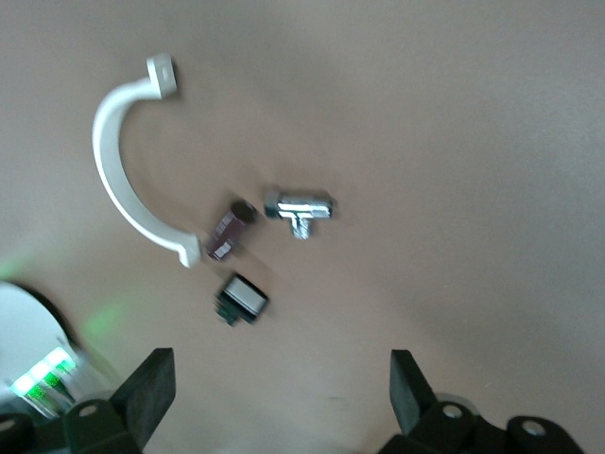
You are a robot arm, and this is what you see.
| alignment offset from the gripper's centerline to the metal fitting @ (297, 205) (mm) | right: 3, up: 70 |
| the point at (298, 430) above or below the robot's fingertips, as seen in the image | below |
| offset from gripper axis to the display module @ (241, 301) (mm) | left: 57, down: 30 |
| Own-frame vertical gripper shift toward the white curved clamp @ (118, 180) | up |
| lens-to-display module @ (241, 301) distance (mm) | 382 |
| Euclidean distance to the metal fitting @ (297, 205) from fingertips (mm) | 173 |
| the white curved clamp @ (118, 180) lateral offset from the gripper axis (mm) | left: 183 |
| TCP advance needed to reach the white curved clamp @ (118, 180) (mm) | 221 |
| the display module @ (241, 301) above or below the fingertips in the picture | above |
